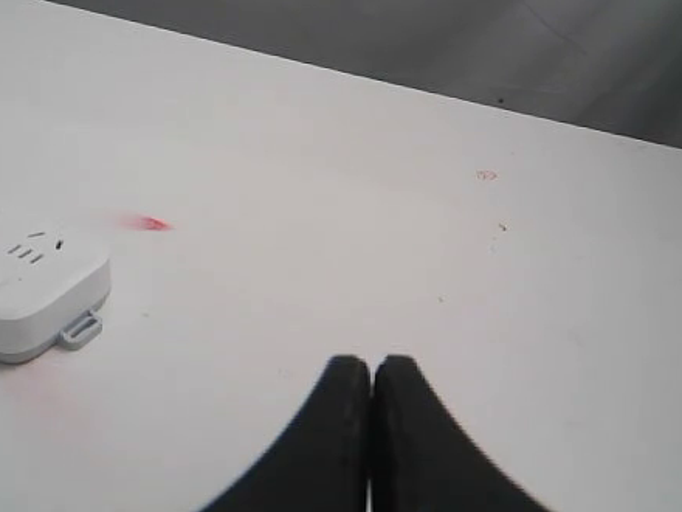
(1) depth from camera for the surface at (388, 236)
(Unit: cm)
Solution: 48.1
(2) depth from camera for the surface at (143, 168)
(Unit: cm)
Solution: 49.9
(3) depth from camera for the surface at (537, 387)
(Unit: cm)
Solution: 39.0
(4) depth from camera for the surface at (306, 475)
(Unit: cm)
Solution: 8.0
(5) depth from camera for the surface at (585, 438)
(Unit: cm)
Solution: 36.7
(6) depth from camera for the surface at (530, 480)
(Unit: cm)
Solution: 34.0
